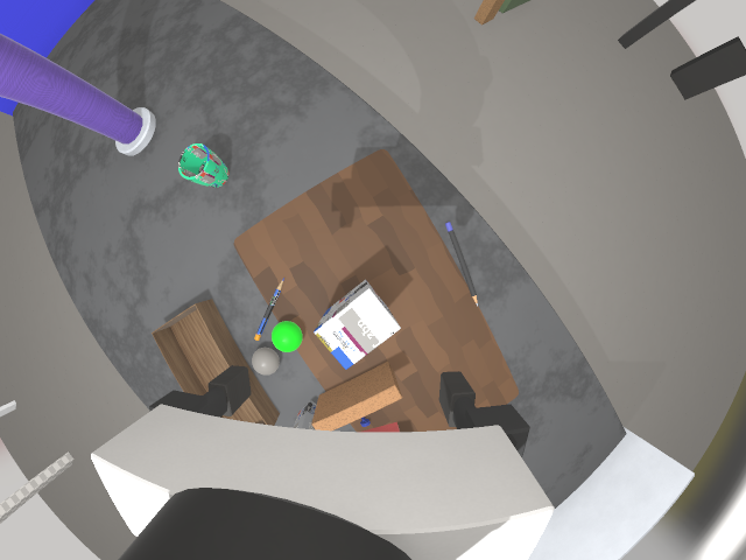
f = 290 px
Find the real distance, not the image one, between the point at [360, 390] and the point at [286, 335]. 119mm
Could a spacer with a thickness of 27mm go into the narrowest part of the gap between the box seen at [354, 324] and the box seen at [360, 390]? Yes
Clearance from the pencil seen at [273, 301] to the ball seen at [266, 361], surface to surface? 13mm
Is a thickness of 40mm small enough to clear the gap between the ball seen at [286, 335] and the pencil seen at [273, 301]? No
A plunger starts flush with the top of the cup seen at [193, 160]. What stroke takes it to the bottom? 68mm
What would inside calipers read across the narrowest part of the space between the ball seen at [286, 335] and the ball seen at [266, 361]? 10mm
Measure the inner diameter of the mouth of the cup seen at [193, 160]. 43mm
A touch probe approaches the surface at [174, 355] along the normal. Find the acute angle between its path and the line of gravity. 90°
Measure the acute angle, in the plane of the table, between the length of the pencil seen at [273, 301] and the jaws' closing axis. 63°
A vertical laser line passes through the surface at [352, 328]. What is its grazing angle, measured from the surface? 90°
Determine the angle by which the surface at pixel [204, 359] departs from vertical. 90°
